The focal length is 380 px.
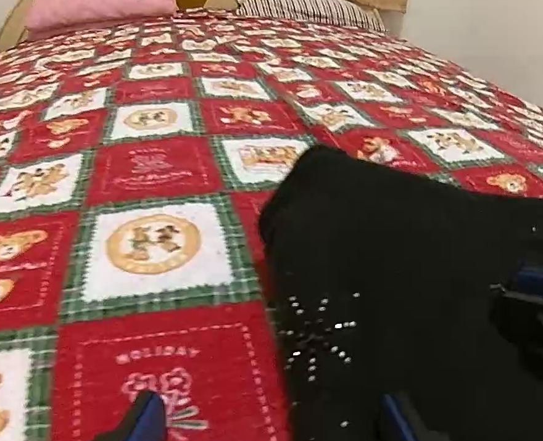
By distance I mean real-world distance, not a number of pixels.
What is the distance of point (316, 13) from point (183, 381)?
1598 millimetres

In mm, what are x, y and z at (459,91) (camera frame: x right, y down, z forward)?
(357, -267, 643)

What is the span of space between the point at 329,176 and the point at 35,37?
148.3 cm

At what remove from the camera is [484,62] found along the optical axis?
1.725m

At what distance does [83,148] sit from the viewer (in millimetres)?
295

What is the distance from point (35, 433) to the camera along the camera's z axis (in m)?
0.104

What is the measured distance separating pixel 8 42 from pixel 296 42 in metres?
1.512

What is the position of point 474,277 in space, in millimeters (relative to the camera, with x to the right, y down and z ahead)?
(86, 21, 143)

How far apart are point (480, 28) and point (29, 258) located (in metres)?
2.282

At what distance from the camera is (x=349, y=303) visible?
0.435 feet

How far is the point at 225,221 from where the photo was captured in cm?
21.7

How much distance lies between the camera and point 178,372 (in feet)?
0.440

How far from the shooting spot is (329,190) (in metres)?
0.163

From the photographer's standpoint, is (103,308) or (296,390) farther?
(103,308)

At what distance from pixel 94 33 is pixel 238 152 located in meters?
1.090

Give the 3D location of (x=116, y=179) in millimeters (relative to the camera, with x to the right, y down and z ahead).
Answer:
(-109, -32, 253)

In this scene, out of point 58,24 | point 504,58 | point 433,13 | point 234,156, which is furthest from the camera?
point 433,13

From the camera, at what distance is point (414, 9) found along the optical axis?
70.69 inches

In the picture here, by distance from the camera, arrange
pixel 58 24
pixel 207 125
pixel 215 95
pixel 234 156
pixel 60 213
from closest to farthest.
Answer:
pixel 60 213 < pixel 234 156 < pixel 207 125 < pixel 215 95 < pixel 58 24

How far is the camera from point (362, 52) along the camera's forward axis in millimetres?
814

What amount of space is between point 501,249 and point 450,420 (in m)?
0.091

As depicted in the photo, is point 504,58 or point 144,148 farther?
point 504,58

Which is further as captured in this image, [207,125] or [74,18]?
[74,18]
